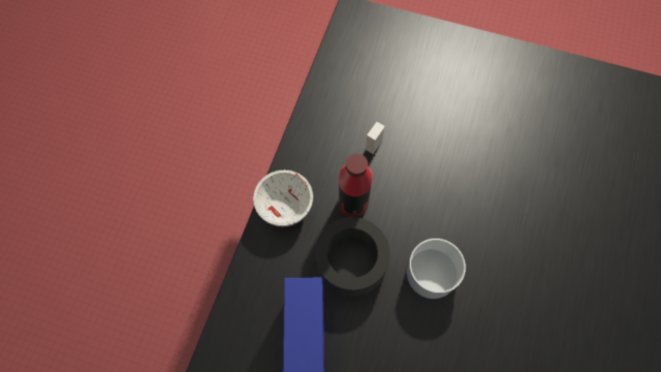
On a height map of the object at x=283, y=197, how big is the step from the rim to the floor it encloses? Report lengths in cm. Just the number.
4
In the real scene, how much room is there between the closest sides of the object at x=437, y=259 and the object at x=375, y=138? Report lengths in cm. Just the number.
18
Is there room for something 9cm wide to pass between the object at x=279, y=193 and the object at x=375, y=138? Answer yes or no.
Yes
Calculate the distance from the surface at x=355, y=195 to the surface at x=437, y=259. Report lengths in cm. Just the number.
17
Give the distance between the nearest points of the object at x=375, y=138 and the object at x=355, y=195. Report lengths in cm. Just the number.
7
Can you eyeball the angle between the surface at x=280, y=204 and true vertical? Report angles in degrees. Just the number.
90
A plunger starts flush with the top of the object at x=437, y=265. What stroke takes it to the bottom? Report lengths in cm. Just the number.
5
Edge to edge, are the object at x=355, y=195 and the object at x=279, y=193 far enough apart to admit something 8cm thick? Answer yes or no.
No
